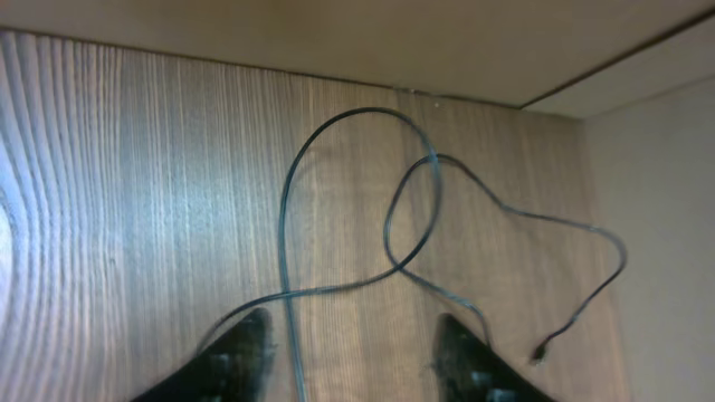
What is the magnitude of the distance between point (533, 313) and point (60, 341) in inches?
15.50

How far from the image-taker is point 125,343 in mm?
225

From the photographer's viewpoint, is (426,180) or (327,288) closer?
(327,288)

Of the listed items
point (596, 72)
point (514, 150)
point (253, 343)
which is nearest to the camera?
point (253, 343)

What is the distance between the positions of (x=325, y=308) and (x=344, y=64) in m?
0.195

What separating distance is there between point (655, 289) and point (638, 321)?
0.042 meters

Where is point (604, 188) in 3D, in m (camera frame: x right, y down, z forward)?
(0.300, -0.017, 0.437)

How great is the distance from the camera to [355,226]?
1.001 ft

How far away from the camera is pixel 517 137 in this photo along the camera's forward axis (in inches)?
16.02

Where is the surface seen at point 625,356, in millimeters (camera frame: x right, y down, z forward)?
(311, 181, 418)

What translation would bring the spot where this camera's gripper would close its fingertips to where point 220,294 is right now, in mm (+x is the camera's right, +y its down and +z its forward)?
(-95, 31, 157)

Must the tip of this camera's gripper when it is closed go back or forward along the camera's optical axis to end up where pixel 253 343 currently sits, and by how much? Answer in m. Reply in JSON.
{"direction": "back", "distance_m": 0.017}

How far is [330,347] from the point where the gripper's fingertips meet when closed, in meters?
0.201

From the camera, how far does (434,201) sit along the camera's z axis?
1.126 feet

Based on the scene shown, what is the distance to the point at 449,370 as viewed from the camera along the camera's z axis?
0.083 meters

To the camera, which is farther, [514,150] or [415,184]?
[514,150]

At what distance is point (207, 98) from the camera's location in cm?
27.1

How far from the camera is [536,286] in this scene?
38.1 cm

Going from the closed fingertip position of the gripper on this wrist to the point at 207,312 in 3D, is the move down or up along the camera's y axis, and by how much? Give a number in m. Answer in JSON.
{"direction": "down", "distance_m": 0.042}

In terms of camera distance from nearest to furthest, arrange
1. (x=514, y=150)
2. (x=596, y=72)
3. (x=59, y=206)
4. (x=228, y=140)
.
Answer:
(x=59, y=206)
(x=228, y=140)
(x=596, y=72)
(x=514, y=150)

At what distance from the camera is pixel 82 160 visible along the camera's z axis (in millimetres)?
232

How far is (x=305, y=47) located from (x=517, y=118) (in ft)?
0.866

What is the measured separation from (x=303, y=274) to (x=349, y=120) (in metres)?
0.138

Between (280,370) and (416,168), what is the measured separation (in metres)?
0.205

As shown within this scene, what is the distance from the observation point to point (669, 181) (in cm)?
37.8

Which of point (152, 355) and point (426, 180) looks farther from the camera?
point (426, 180)

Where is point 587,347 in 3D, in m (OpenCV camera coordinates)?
(0.254, 0.162, 0.398)
